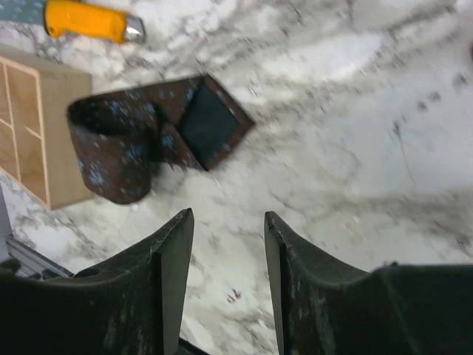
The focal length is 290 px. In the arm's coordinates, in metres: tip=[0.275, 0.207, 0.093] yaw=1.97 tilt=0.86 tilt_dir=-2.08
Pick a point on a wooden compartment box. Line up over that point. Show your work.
Wooden compartment box: at (38, 88)
Spot straight below the gripper: (293, 186)
Gap right in the picture ≈ -0.248 m
Gap up in the picture ≈ 0.081 m
Picture right, in the arm's axes = (cos(yaw), sin(yaw)) = (cos(1.97), sin(1.97)) = (-0.389, 0.921)
Picture up, in the arm's axes = (-sin(yaw), cos(yaw)) = (-0.921, -0.389)
Move = gap right * picture right + gap up * picture up = -0.248 * (-0.389, 0.921) + 0.081 * (-0.921, -0.389) = (0.022, -0.260) m
Target = tip + move = (0.275, 0.207) + (0.022, -0.260) = (0.297, -0.053) m
Length of the move = sqrt(0.022^2 + (-0.260)^2) = 0.261 m
Lined up before moving (within 0.02 m)? 0.261 >= 0.02, so no
